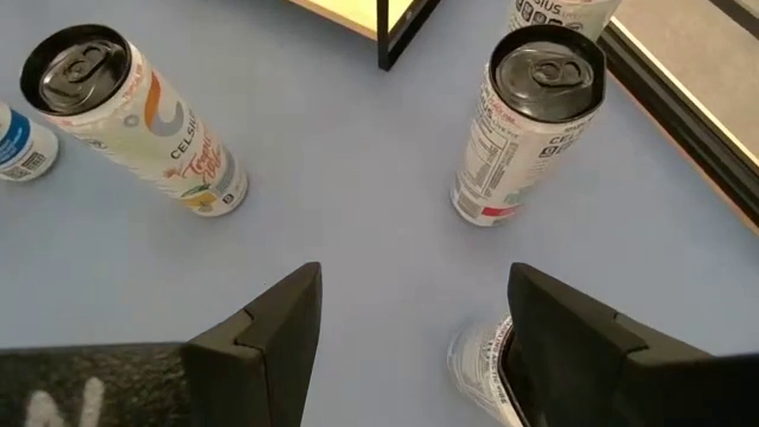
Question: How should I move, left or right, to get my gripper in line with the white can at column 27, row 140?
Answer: left

